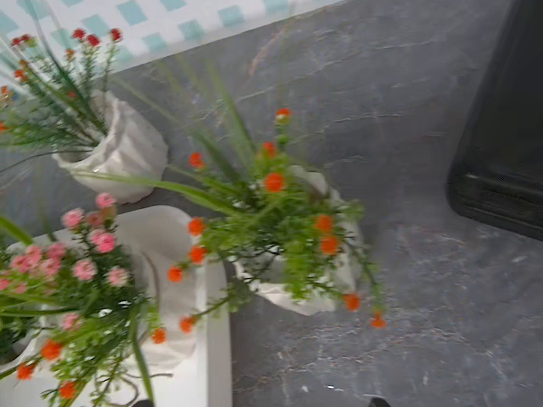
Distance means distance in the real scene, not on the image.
**Judging from the image, how far is the spot at (264, 382) from the spot at (209, 392)?**
2.6 inches

**distance camera the spot at (400, 368)**
10.2 inches

**Can you tell how far the spot at (20, 28) is from the camera?**
20.2 inches

**So how far away from us is the spot at (209, 392) in this picture?**
9.2 inches

